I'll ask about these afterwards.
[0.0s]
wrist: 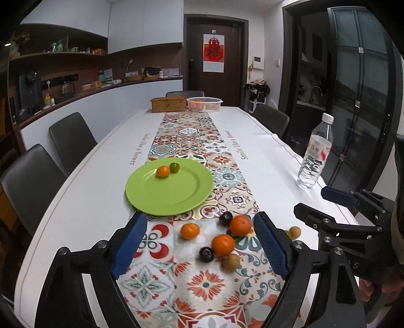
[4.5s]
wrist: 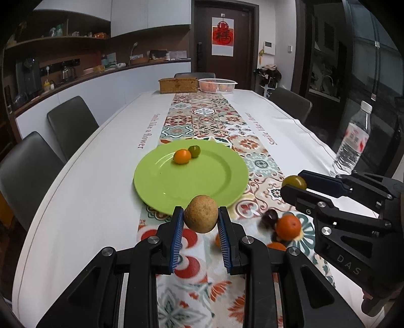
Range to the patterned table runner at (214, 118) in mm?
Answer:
Roughly 542 mm.
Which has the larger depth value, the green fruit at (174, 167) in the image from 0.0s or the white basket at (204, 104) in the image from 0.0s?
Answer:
The white basket.
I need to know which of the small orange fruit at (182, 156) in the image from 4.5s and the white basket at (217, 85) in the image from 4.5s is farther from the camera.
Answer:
The white basket.
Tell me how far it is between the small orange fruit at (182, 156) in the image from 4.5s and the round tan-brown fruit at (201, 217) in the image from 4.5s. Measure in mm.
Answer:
Roughly 225 mm.
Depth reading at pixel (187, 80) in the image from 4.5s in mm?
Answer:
Roughly 879 mm.
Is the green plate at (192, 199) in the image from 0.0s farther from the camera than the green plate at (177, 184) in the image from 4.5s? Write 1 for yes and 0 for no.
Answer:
1
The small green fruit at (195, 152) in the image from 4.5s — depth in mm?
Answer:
Roughly 333 mm.
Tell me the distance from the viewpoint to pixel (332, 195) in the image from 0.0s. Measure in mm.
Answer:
Roughly 146 mm.
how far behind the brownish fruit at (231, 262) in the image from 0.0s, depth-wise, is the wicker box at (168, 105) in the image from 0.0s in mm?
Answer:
Roughly 813 mm.
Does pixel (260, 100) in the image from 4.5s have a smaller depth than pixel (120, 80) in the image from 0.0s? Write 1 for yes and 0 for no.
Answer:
1
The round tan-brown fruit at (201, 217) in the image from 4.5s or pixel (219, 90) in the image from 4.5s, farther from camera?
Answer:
Pixel (219, 90) in the image from 4.5s.
